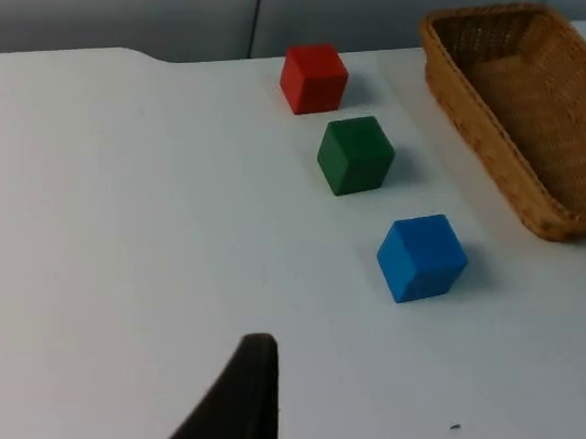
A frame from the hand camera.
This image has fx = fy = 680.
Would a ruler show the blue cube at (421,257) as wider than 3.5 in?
no
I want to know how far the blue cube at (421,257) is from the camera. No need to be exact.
I'd say 21 in.
